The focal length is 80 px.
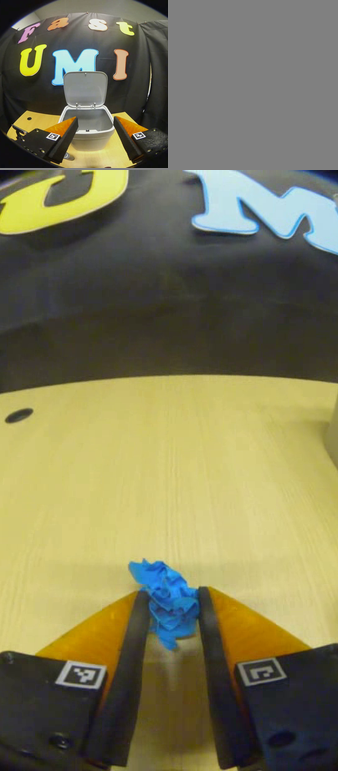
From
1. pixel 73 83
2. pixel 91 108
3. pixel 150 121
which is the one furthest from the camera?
pixel 150 121

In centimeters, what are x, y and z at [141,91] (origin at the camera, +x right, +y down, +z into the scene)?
(56.4, 8.1, 57.6)

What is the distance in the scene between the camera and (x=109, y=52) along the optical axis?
515mm

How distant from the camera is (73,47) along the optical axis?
50.1cm

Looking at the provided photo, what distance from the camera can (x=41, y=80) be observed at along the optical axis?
0.538 m

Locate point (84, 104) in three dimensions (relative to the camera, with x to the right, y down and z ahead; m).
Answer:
(0.001, 0.110, 0.347)

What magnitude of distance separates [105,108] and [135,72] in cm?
52.9

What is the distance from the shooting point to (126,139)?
0.189ft

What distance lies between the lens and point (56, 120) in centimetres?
54.8

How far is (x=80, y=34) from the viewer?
0.491 meters

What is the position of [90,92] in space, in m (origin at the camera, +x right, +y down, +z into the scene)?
(0.027, 0.042, 0.322)

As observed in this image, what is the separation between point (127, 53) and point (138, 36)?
0.334 metres

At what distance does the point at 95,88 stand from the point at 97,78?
0.150ft

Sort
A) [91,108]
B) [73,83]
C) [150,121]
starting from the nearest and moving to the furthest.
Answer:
1. [73,83]
2. [91,108]
3. [150,121]

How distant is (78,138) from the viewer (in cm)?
18.9

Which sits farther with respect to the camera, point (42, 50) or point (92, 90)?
point (42, 50)

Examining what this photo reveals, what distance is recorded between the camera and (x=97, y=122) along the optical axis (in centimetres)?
37.5

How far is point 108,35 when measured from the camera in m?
0.498

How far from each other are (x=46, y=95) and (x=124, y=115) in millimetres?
755

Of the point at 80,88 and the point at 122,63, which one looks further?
the point at 122,63

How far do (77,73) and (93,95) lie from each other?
0.130 metres

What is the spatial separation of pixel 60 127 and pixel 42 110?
2.210 ft
